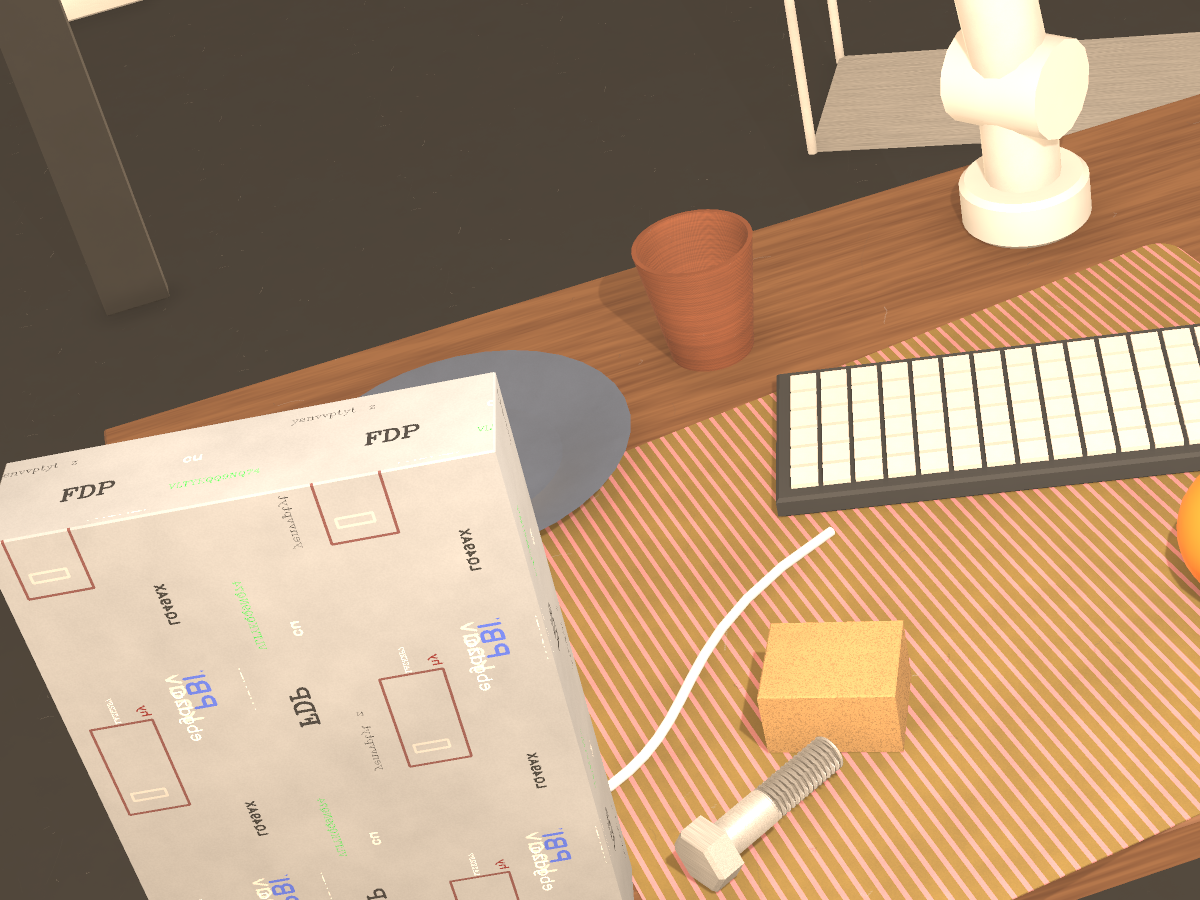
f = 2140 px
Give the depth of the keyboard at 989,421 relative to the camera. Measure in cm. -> It's about 126.4 cm away.
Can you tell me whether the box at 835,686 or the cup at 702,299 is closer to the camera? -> Going with the box.
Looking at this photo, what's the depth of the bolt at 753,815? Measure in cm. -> The depth is 104.1 cm.
